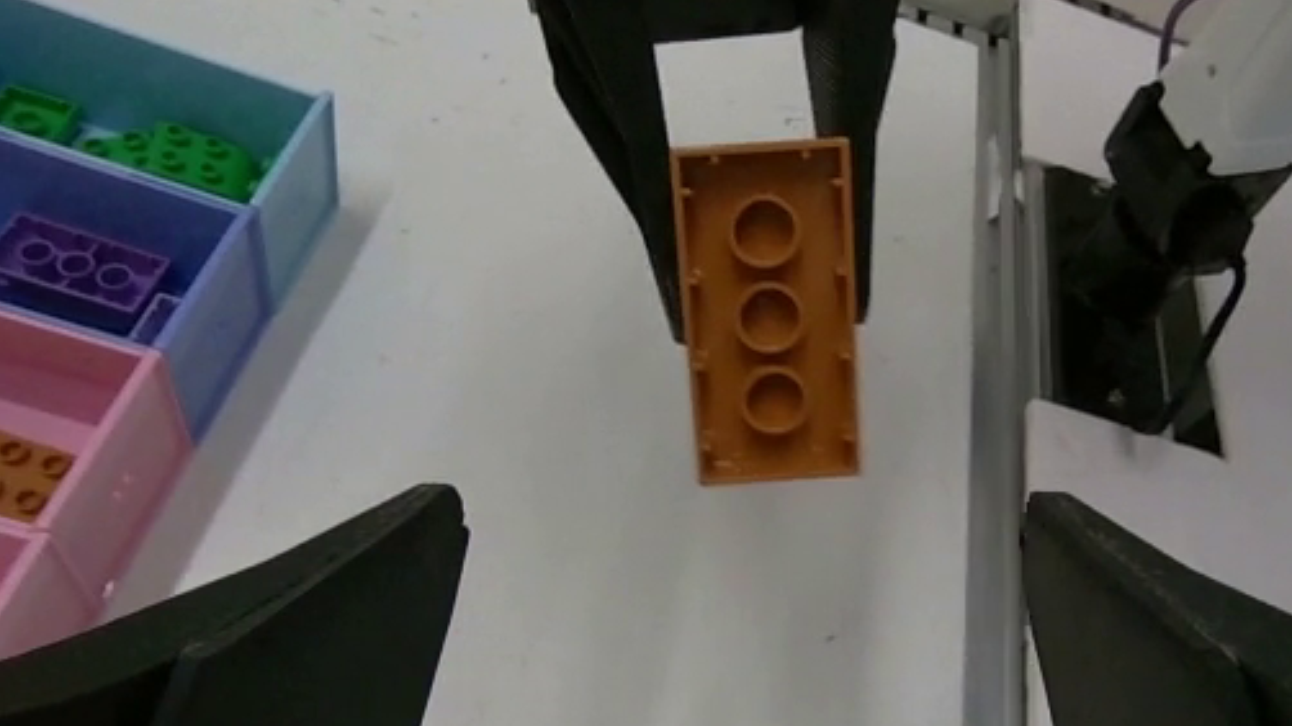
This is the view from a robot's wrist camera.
**Question:** How wide is the orange lego at pixel [760, 209] where the fingers would close on it? [cm]
**Answer:** 3 cm

**Question:** What length does the orange lego at pixel [760, 209] have? [cm]
**Answer:** 6 cm

